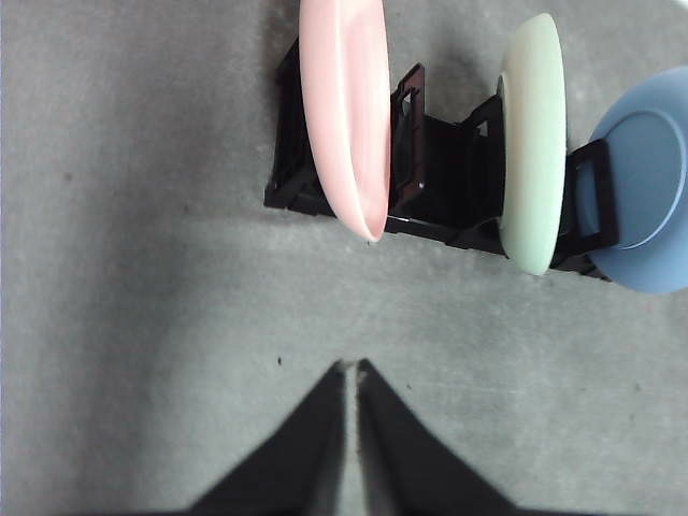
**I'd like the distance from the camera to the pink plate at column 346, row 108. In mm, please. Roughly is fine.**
Approx. 254 mm

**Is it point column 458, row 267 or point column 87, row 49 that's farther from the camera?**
Point column 458, row 267

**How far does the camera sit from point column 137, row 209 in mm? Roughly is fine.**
Approx. 324 mm

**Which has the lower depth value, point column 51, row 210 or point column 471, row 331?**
Point column 51, row 210

